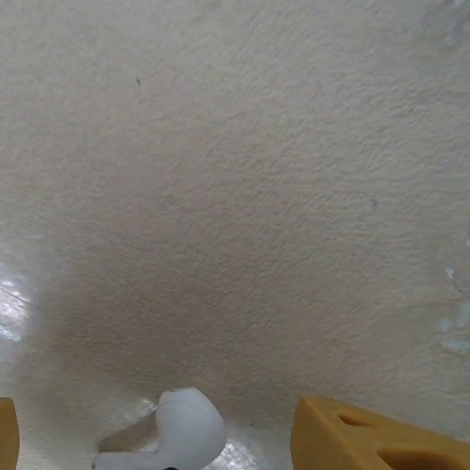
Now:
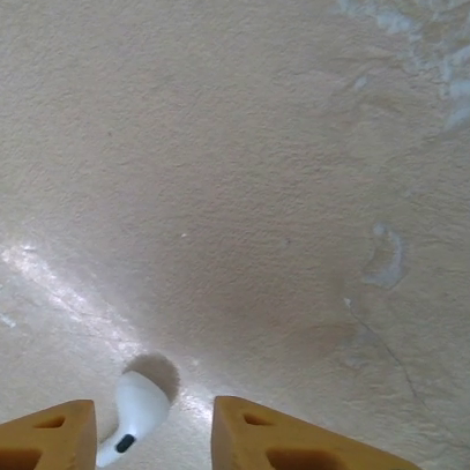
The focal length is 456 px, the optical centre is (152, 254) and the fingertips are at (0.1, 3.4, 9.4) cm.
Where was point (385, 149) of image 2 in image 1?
out of view
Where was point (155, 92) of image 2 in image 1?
[197, 24]
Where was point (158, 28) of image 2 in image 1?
out of view
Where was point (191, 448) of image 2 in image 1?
out of view
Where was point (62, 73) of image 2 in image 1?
[72, 5]
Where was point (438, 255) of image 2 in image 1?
out of view
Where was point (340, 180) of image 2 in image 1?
[438, 122]
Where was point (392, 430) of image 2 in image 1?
out of view
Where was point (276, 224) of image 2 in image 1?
[358, 183]
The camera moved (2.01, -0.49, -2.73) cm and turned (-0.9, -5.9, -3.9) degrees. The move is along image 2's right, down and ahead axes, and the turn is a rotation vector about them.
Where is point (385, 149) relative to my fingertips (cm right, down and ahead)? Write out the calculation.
Same point in image 1: out of view, so can't triangulate
Estimated depth ≈ 10.3 cm
Right of the camera = (x − centre x) × depth / focal length = (385 − 152) × 10.3 / 456 = 5.3 cm
Down from the camera = (y − centre y) × depth / focal length = (149 − 254) × 10.3 / 456 = -2.4 cm
Offset = (right, down, depth) − fingertips = (5.3, -2.4, 10.3) − (0.1, 3.4, 9.4) = (5.2, -5.8, 0.9) cm
Would the fingertips close on that exact spot? no
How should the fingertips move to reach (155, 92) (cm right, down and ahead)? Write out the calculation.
Same point in image 1: (197, 24)
Lens distortion: small
Without the rotation = (197, 24) rotated by (0.9, 5.9, 3.9) degrees = (262, 16)
Parallax in x = 262 − 155 = 107 px
Pixels from centre = 262 − 152 = 110 px
Depth = (focal length × move right − pixels from centre × move ahead) / parallax = (456 × 2.01 − 110 × (-2.73)) / 107 = (916.56 − (-300.3)) / 107 = 1216.86 / 107 = 11.4 cm
Right of the camera = (x − centre x) × depth / focal length = (155 − 152) × 11.4 / 456 = 0.1 cm
Down from the camera = (y − centre y) × depth / focal length = (92 − 254) × 11.4 / 456 = -4.0 cm
Offset = (right, down, depth) − fingertips = (0.1, -4.0, 11.4) − (0.1, 3.4, 9.4) = (0.0, -7.4, 2.0) cm
Would the fingertips close on that exact spot? no
